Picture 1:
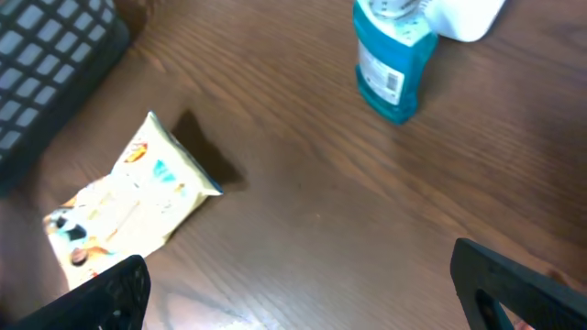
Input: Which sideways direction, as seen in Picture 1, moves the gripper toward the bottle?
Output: Right.
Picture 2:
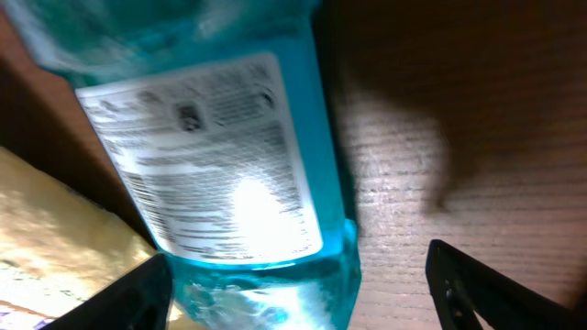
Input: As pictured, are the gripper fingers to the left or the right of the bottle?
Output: Right.
